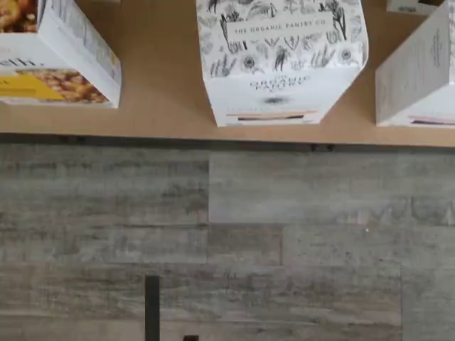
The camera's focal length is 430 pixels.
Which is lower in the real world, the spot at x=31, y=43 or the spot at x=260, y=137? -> the spot at x=260, y=137
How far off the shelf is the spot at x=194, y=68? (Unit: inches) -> 0.0 inches
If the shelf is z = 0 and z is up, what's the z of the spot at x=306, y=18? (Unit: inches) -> 7.4 inches
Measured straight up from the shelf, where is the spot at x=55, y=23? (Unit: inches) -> 7.1 inches
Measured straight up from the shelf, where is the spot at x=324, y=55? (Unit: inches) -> 7.2 inches
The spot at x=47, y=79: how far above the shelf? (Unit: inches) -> 4.4 inches
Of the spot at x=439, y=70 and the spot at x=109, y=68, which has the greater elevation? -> the spot at x=439, y=70
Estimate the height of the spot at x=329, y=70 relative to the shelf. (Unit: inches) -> 6.9 inches
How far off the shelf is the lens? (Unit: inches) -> 19.3 inches
